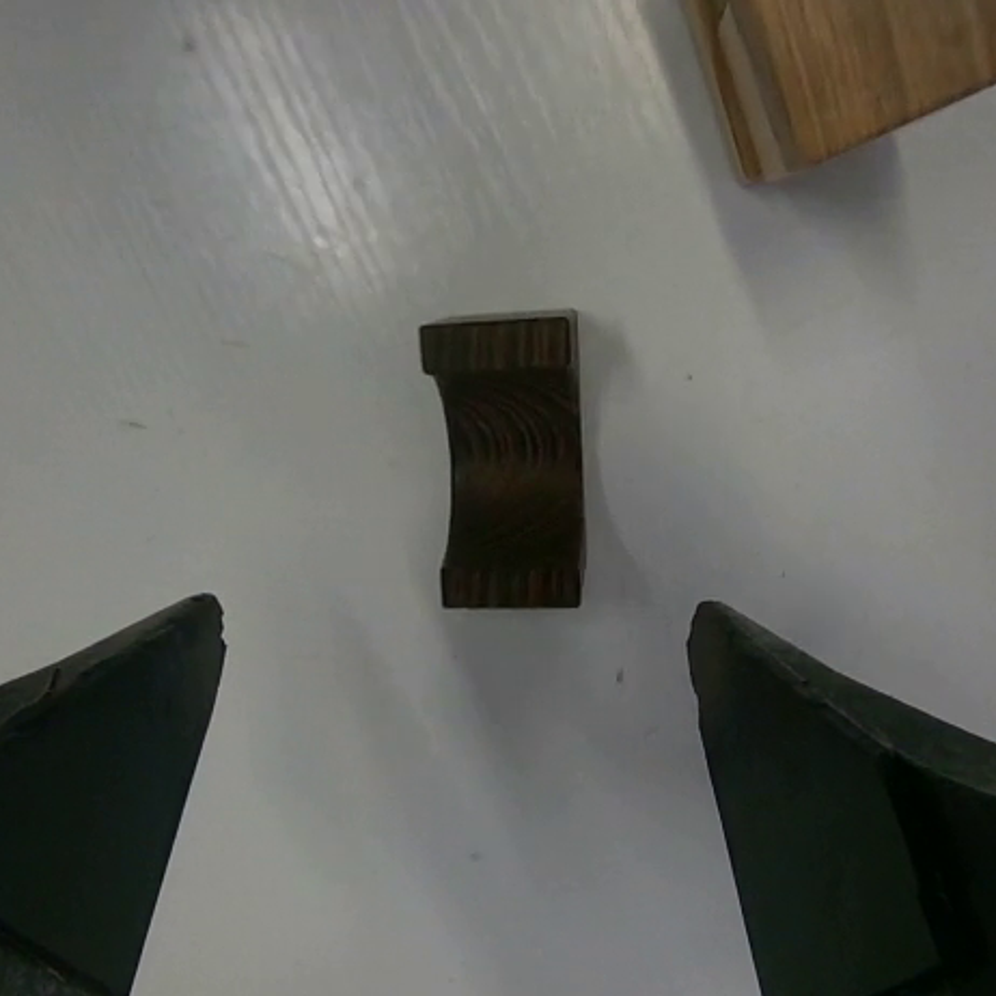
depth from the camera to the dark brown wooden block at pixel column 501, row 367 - 163 mm
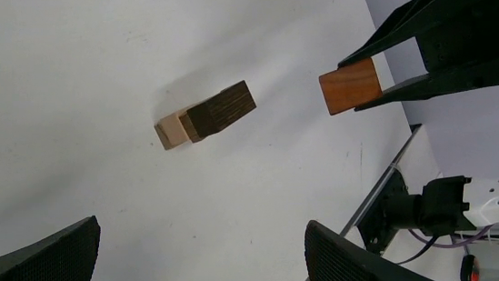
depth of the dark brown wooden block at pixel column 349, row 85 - 252 mm
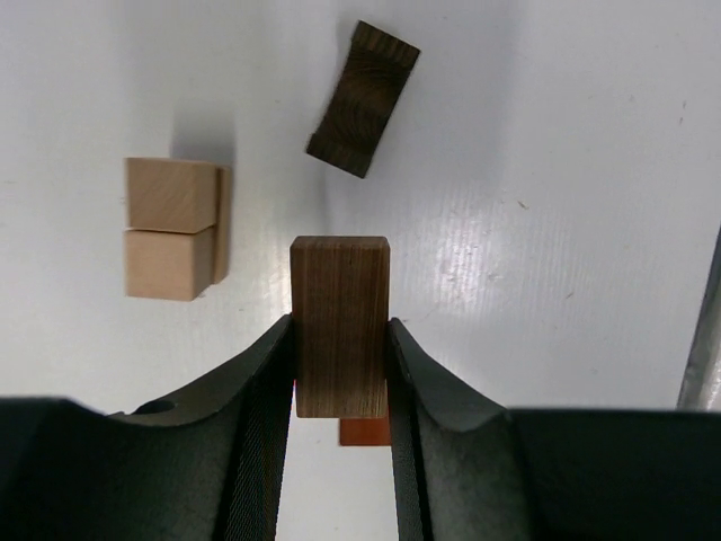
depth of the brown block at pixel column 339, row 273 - 132 mm
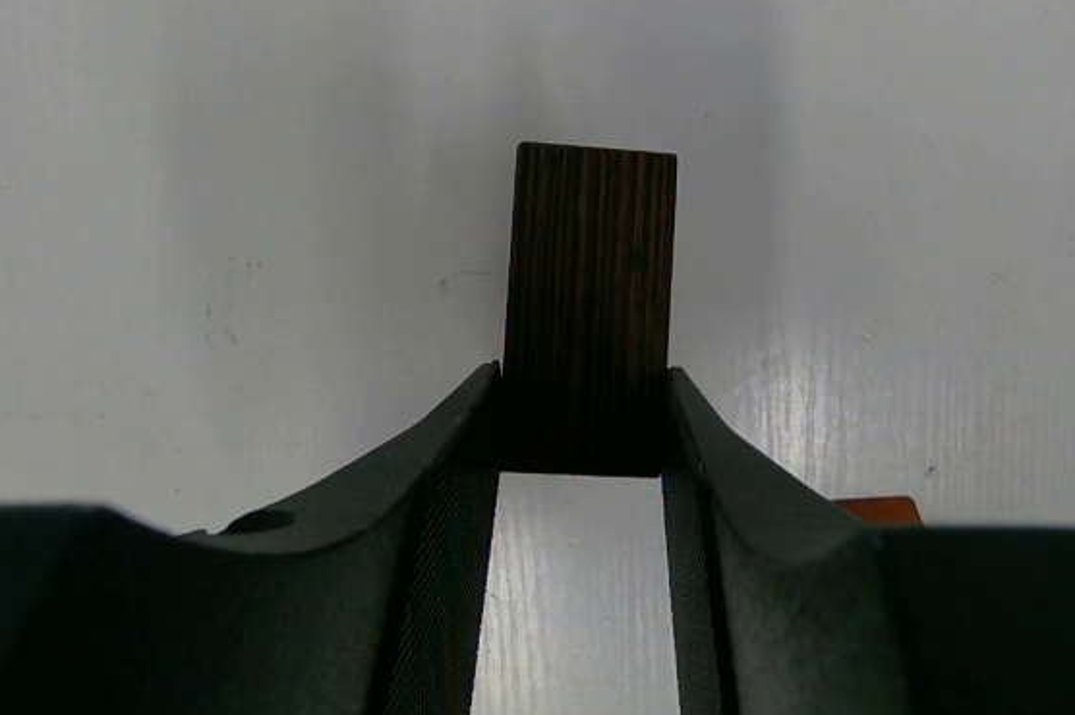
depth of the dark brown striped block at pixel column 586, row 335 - 137 mm
